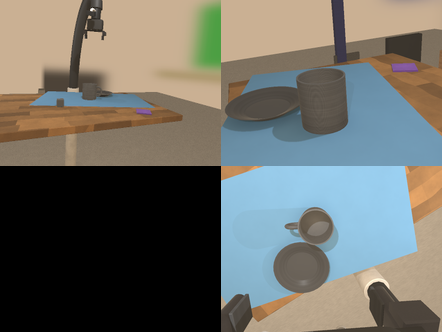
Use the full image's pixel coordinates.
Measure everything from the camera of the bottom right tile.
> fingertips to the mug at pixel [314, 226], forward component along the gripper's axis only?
362 millimetres
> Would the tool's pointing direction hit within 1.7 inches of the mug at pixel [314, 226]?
yep
